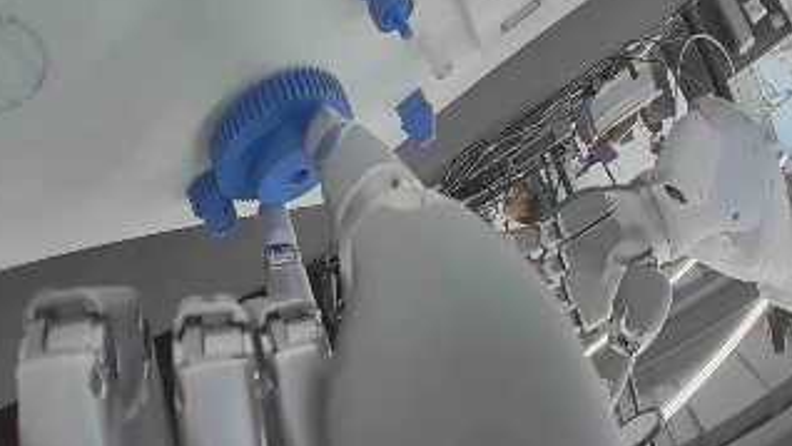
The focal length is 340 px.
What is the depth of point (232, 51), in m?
0.087
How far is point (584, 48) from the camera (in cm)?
31.0
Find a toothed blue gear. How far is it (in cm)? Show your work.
Location: (257, 148)
Endpoints: (246, 198), (308, 68)
Size in pixels = sqrt((308 - 246)^2 + (198 - 68)^2) = 144 px
Real size: about 5.3 cm
Distance = focal length * real size / size in pixels = 340 * 5.3 / 144 = 12.5 cm
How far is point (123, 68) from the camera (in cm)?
6.6
